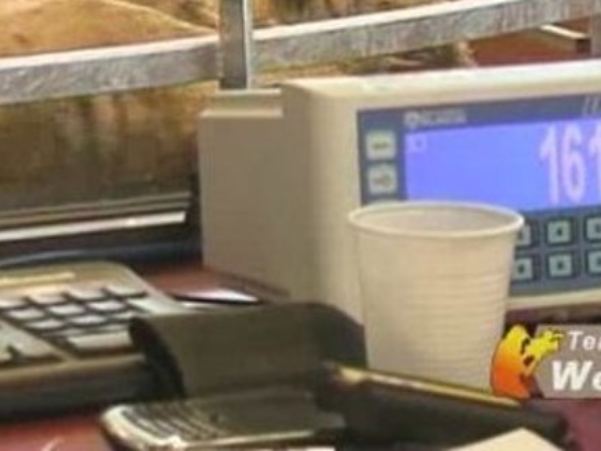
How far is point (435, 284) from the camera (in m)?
1.30
